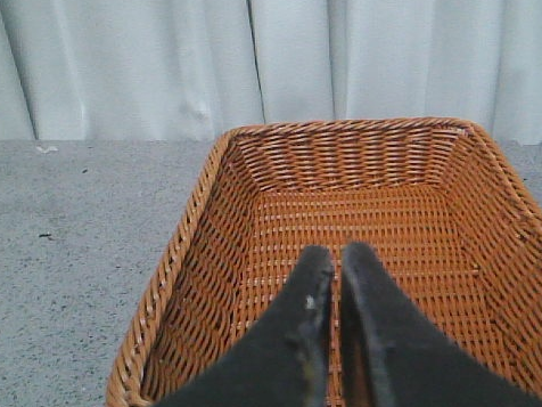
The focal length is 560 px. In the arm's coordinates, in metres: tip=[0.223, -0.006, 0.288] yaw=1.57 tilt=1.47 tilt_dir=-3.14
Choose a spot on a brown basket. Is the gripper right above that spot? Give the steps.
Brown basket: at (186, 278)
Going straight down, the gripper lands: below the picture
Error right in the picture ~ -0.082 m
Error up in the picture ~ 0.179 m
Picture right, in the arm's axes = (cos(yaw), sin(yaw)) = (cos(1.57), sin(1.57)) = (0.001, 1.000)
Picture up, in the arm's axes = (-sin(yaw), cos(yaw)) = (-1.000, 0.001)
Move = error right * picture right + error up * picture up = -0.082 * (0.001, 1.000) + 0.179 * (-1.000, 0.001) = (-0.179, -0.082) m
Goal = tip + move = (0.223, -0.006) + (-0.179, -0.082) = (0.044, -0.088) m
Length of the move = sqrt((-0.179)**2 + (-0.082)**2) = 0.197 m
Lined up (within 0.02 m)? 0.197 >= 0.02, so no
